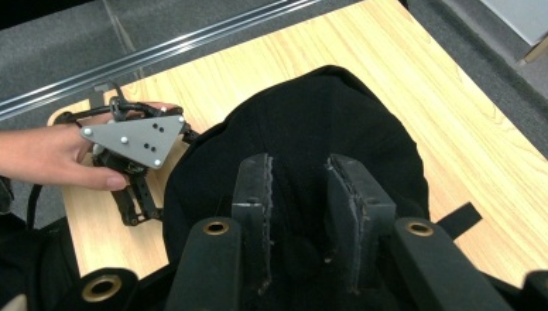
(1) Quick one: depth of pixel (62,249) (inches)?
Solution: Close to 16.6 in.
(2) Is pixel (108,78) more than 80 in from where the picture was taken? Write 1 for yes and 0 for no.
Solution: 0
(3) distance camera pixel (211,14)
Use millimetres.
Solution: Its depth is about 1365 mm.
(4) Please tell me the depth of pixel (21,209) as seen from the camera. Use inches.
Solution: Looks like 40.6 in.
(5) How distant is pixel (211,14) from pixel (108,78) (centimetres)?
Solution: Roughly 51.8 cm.
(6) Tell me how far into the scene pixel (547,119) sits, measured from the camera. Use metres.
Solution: About 1.160 m.
